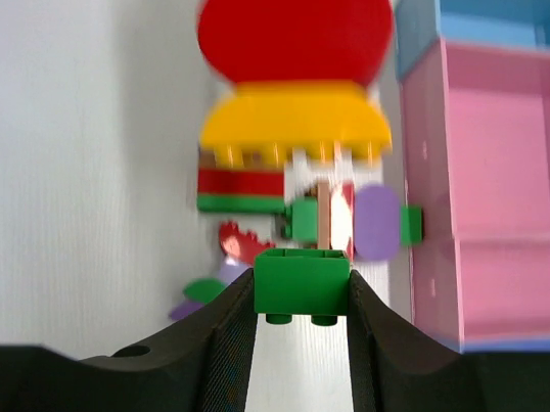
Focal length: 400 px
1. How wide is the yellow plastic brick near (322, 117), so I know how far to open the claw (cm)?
Probably around 2.1 cm.
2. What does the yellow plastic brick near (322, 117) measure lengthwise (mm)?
I'd say 60 mm.
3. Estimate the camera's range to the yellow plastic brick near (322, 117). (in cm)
Its depth is about 12.9 cm.
